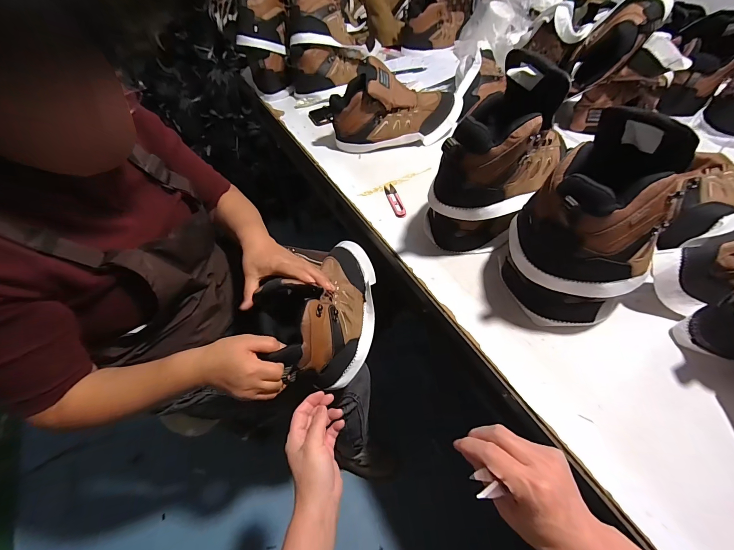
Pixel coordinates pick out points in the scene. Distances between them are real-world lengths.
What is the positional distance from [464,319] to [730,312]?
0.962 ft

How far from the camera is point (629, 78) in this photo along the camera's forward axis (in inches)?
26.25

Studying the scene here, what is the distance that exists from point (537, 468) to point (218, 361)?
1.246 feet

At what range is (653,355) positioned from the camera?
1.388ft

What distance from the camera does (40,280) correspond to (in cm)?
38.7

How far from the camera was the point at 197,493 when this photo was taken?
989 millimetres

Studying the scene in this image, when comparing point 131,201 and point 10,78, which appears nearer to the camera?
point 10,78

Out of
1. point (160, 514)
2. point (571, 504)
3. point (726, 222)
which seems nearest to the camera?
point (571, 504)

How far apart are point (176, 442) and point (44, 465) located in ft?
1.538

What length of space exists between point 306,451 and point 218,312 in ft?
1.146

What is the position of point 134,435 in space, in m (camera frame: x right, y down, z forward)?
(-0.774, 0.534, 1.072)

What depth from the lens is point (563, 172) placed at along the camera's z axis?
36.5 cm

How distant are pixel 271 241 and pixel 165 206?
183 millimetres

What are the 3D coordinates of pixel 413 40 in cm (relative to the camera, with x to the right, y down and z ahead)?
(15.2, -76.9, 105.5)

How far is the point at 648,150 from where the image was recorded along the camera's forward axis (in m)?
0.353

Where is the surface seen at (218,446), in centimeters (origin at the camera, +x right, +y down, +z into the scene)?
(-46.8, 54.0, 101.1)

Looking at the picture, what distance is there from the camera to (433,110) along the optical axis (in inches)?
29.13

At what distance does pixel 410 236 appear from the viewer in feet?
1.889

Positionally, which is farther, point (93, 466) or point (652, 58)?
point (93, 466)

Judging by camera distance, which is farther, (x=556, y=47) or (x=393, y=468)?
(x=393, y=468)

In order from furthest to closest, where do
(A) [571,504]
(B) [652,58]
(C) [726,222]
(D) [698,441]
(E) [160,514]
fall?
(E) [160,514] → (B) [652,58] → (C) [726,222] → (D) [698,441] → (A) [571,504]

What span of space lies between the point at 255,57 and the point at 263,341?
31.74 inches

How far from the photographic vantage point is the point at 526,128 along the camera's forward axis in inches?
15.28
